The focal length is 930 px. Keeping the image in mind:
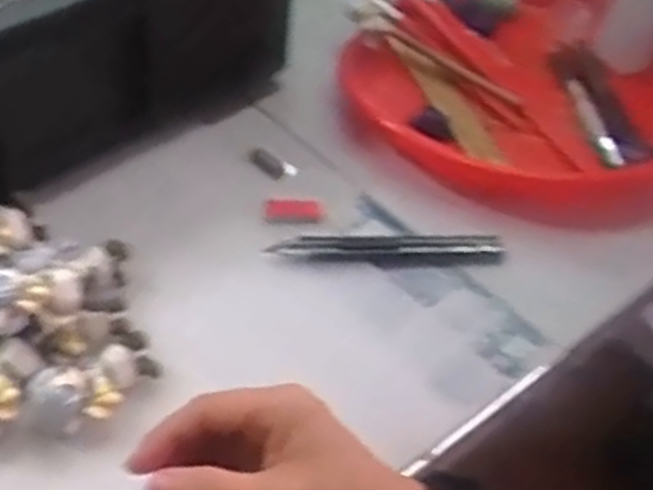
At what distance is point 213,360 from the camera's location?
0.49m

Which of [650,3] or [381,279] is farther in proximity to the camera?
[650,3]

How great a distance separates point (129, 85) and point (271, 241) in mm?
124

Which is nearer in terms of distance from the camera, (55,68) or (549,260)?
(55,68)

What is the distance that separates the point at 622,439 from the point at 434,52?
0.31 meters

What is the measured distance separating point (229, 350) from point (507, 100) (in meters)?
0.27

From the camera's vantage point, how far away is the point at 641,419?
665mm

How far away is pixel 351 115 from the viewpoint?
608 millimetres

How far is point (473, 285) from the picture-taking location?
21.36 inches

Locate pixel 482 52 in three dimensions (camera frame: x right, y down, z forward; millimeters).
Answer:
(110, -136, 672)

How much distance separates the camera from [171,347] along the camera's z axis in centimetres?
48.3

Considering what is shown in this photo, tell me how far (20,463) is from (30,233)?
121mm

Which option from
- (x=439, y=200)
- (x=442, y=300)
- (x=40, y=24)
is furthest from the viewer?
(x=439, y=200)

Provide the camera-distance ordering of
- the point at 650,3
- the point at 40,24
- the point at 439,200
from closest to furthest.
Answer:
the point at 40,24 < the point at 439,200 < the point at 650,3

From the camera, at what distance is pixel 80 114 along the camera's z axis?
0.53 metres

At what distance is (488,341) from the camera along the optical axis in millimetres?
514

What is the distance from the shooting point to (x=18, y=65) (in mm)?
482

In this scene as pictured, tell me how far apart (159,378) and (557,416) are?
321mm

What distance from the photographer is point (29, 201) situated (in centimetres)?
50.9

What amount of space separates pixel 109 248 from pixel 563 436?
35.9cm

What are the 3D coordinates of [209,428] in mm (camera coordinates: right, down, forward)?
(-50, 78, 390)

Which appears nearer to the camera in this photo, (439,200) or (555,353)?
(555,353)

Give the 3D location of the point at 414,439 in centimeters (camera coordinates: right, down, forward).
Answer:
(4.5, 9.9, 47.1)
